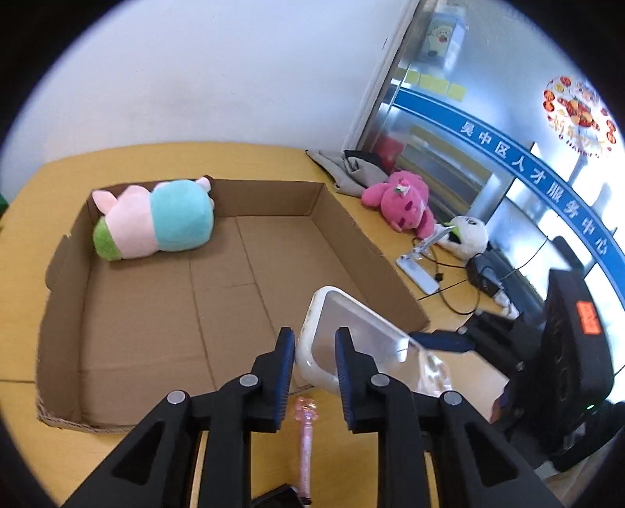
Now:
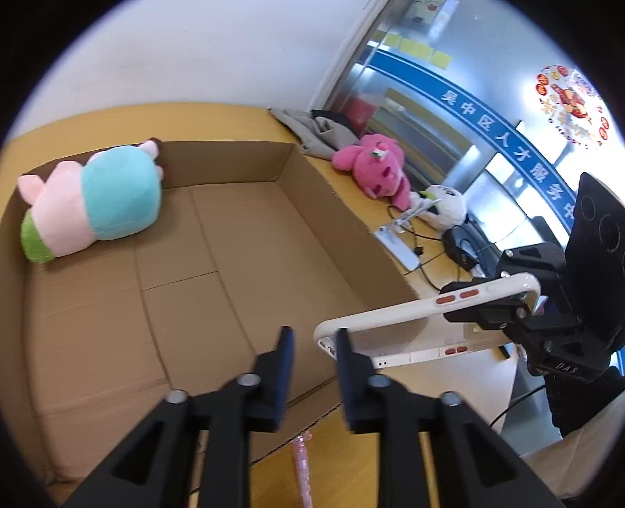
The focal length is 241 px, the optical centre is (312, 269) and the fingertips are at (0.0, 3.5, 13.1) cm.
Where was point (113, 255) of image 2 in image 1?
[171, 263]
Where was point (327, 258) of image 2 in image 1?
[350, 280]
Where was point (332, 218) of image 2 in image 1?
[353, 246]
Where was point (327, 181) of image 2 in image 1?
[349, 215]
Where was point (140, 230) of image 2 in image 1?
[196, 247]
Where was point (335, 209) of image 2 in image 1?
[356, 238]
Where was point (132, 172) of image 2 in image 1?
[191, 200]
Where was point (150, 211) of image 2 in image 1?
[204, 232]
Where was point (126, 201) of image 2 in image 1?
[186, 222]
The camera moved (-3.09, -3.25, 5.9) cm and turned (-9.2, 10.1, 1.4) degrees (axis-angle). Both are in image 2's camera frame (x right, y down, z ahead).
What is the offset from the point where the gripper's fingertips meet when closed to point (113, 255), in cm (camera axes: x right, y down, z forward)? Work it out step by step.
Match in image 1: (171, 263)
Lens distortion: too large to triangulate
Depth: about 20.3 cm
Right of the camera: about -22.6 cm
Down from the camera: about -1.7 cm
From the fingertips = (right, down, depth) - fingertips = (-22.6, -1.7, 20.3) - (0.0, 3.5, 13.1) = (-22.6, -5.2, 7.2) cm
Between the fingers? no
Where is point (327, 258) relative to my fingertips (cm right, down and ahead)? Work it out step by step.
Match in image 1: (350, 280)
Lens distortion: small
With the camera's turn undone = (350, 280) rotated by (9.2, -10.1, -1.4) degrees = (307, 241)
Shift in x = 307 - 327 = -20 px
Pixels from centre = 307 - 312 = -5 px
Depth = (focal length * move right - pixels from centre * move ahead) / shift = (241 * (-3.09) - (-5) * 5.9) / (-20) = (-744.69 - (-29.5)) / (-20) = -715.19 / (-20) = 35.8 cm
Right of the camera: about 2.1 cm
Down from the camera: about -1.8 cm
From the fingertips = (right, down, depth) - fingertips = (2.1, -1.8, 35.8) - (0.0, 3.5, 13.1) = (2.1, -5.3, 22.7) cm
Between the fingers? no
